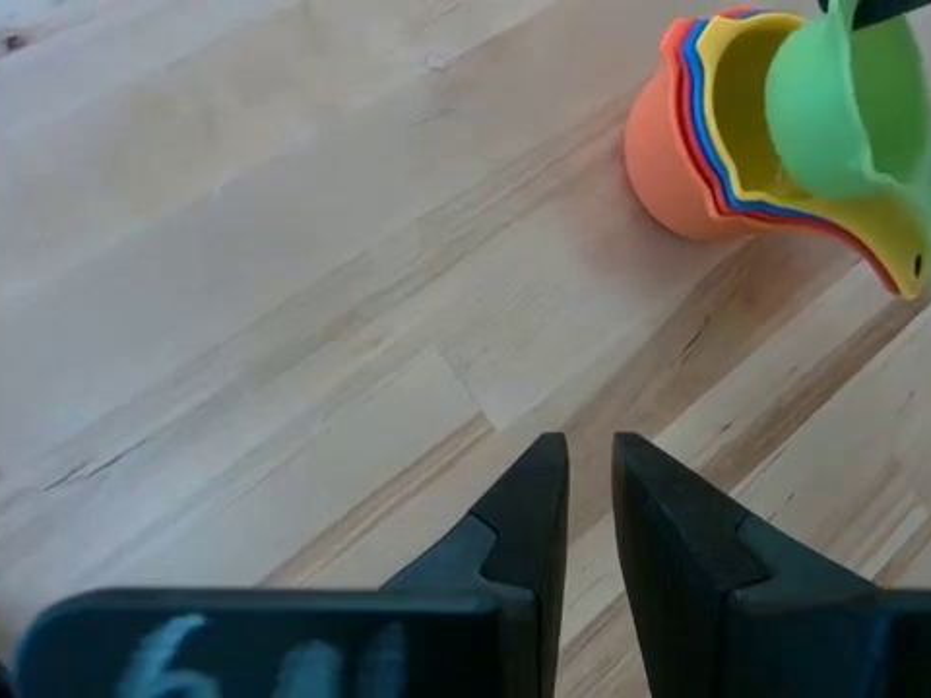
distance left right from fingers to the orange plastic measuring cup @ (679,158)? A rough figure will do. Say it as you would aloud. right by four centimetres
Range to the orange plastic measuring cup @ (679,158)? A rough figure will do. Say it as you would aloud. twenty-three centimetres
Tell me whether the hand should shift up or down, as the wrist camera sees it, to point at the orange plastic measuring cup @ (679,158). up
